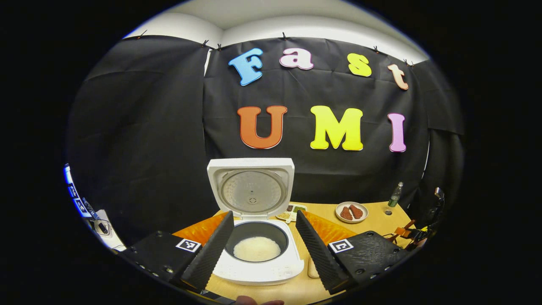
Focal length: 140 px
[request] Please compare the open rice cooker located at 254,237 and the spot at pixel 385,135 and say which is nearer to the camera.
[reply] open rice cooker located at 254,237
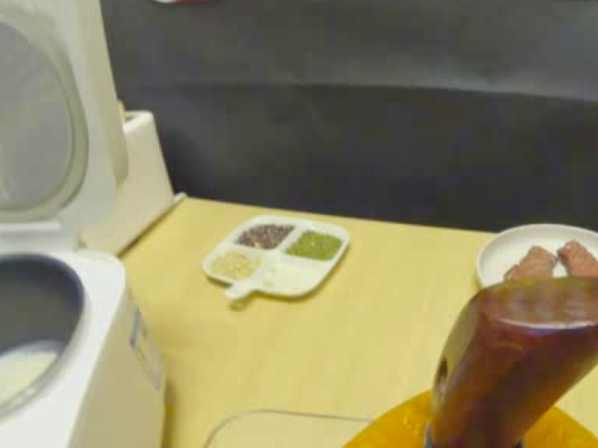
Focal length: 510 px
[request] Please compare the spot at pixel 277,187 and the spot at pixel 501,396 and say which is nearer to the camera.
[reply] spot at pixel 501,396
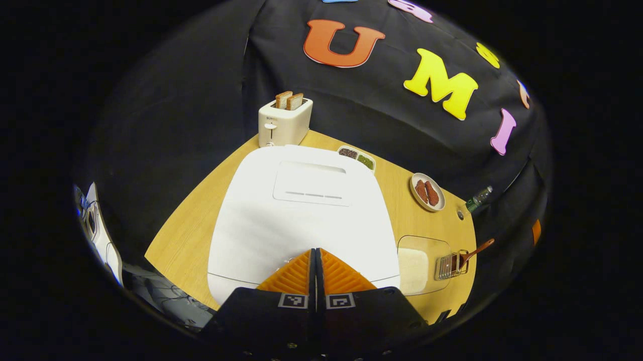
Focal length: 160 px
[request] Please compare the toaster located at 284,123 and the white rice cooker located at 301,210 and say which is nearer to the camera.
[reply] white rice cooker
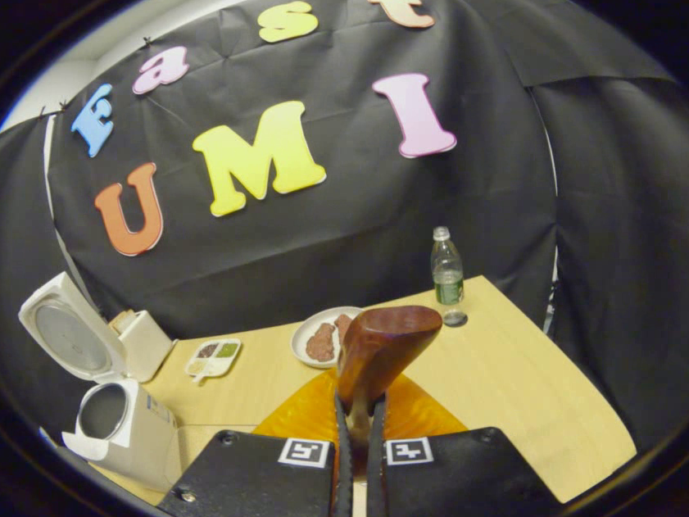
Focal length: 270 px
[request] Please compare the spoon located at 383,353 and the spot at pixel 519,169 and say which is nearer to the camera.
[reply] spoon located at 383,353
